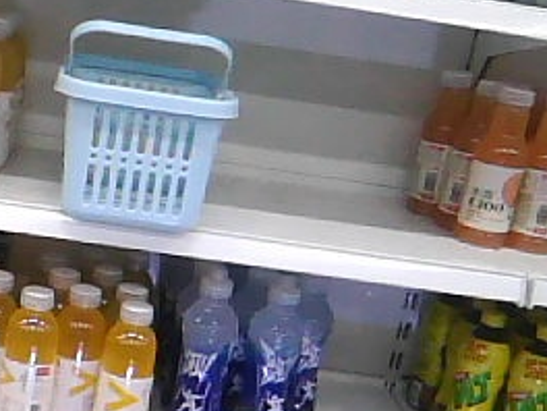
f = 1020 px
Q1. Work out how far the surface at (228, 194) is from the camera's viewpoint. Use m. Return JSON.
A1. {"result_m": 1.251}

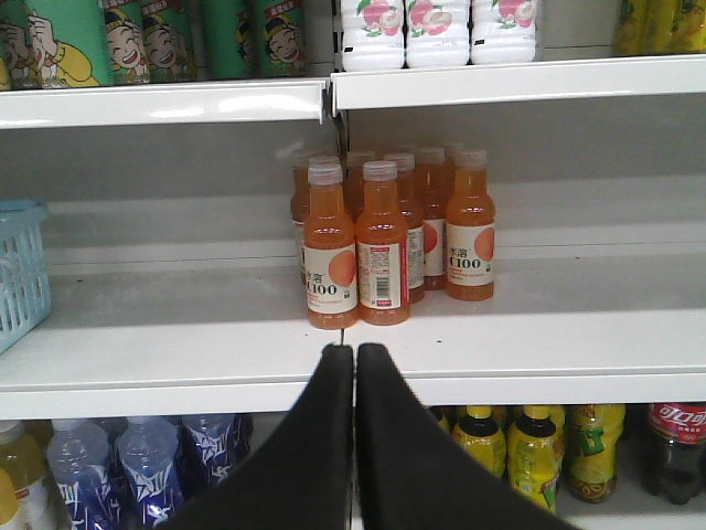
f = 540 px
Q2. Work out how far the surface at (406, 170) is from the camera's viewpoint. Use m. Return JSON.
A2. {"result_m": 0.677}

